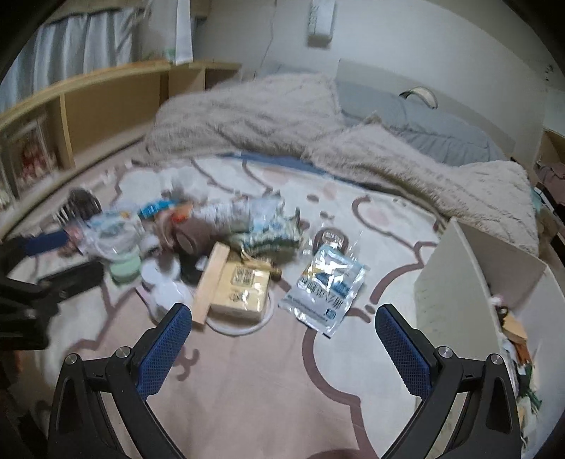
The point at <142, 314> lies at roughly 195 millimetres from the camera.
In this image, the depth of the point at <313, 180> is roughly 432 millimetres.
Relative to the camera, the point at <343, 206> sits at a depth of 387 millimetres.
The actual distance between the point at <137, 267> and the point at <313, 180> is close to 353 millimetres.
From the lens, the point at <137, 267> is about 226 millimetres away.
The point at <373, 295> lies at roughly 247 millimetres from the camera.
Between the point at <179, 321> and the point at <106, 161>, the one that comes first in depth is the point at <179, 321>.
